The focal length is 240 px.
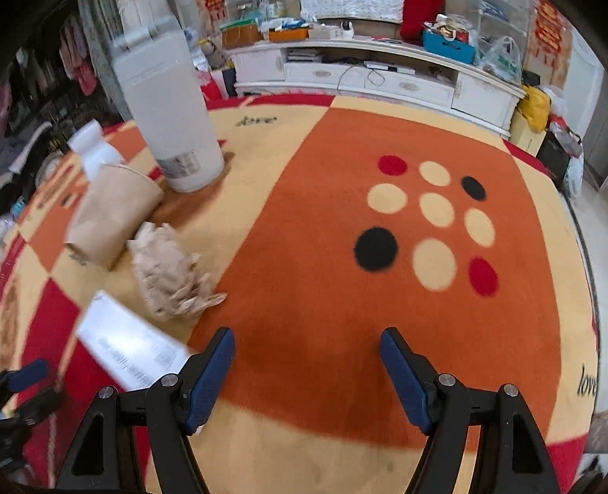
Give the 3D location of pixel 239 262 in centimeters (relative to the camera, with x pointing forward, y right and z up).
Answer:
(15.3, -4.2, -1.0)

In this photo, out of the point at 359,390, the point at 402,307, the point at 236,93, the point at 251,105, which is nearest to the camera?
the point at 359,390

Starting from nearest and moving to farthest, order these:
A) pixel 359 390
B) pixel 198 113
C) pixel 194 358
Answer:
1. pixel 194 358
2. pixel 359 390
3. pixel 198 113

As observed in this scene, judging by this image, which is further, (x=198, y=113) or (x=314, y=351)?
(x=198, y=113)

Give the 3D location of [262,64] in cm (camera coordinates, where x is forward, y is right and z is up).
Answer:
(128.7, -27.7, 126.5)

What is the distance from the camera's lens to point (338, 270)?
14.2cm

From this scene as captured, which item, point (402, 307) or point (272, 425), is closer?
point (272, 425)

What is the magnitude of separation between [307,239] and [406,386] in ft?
0.35

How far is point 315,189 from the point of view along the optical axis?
0.18 metres

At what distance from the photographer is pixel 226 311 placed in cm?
13.4

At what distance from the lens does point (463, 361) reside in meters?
0.10

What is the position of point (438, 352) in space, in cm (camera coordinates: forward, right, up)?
(10.7, 7.4, -5.6)

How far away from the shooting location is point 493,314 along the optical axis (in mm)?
114

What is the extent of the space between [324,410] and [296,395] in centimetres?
1.6

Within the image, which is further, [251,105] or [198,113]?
[251,105]

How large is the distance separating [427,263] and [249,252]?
0.12 m

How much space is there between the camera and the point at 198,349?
0.399 ft

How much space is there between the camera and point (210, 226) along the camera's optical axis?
0.575ft

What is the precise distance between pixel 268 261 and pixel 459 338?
12.6 cm

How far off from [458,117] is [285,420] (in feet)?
5.32

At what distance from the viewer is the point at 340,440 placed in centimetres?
8.8

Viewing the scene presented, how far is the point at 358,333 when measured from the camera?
119mm

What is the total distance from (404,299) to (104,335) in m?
0.19
